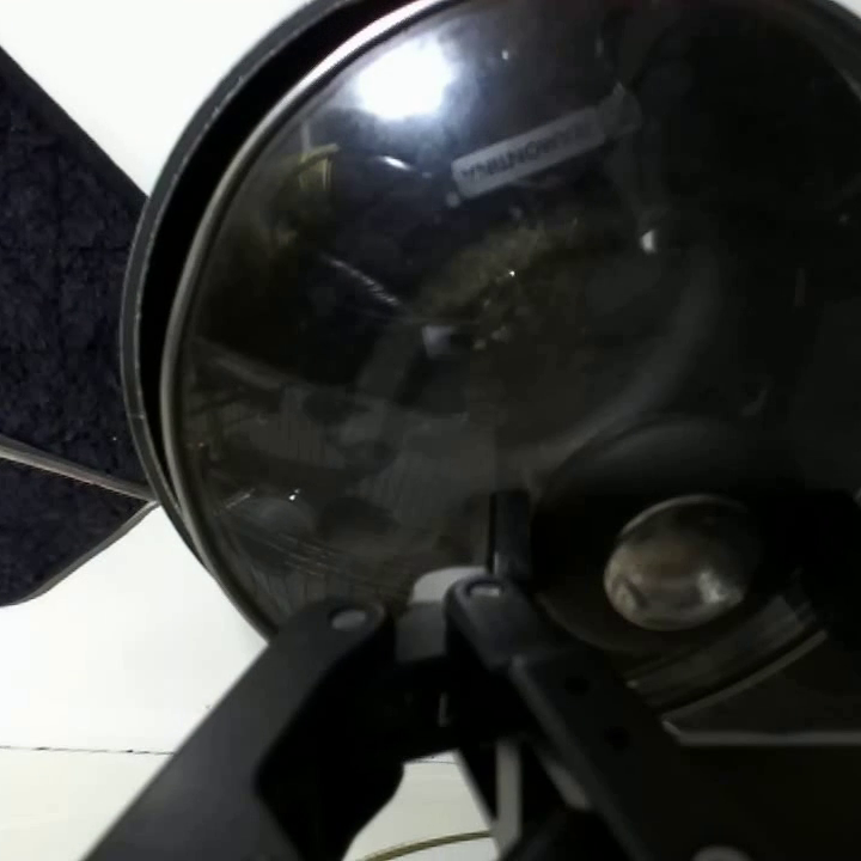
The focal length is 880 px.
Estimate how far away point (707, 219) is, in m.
0.190
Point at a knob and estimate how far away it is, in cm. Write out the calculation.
Position in the image: (682, 562)
Edges: (605, 592), (760, 534)
Size in pixels = √((760 - 605)² + (592 - 534)²) = 165 px
Physical size ≈ 3.1 cm
Depth = focal length × physical size / size in pixels = 880 × 3.1 / 165 = 16.5 cm
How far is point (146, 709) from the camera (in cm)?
37.0
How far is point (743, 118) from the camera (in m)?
0.182
